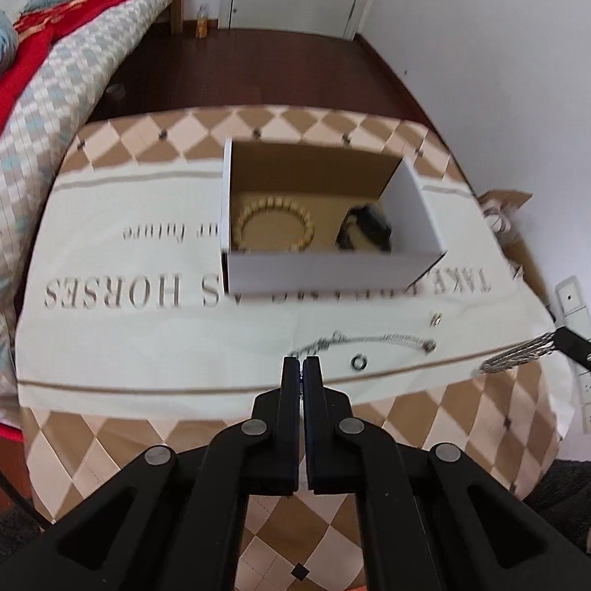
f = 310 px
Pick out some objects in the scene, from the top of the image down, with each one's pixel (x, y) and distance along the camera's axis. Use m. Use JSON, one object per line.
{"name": "white cardboard box", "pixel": [326, 181], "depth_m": 0.310}
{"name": "beaded bracelet", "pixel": [285, 205], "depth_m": 0.307}
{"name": "black wristwatch", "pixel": [368, 219], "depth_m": 0.296}
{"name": "silver chain necklace", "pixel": [427, 345], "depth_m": 0.277}
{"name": "black ring", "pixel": [358, 363], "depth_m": 0.257}

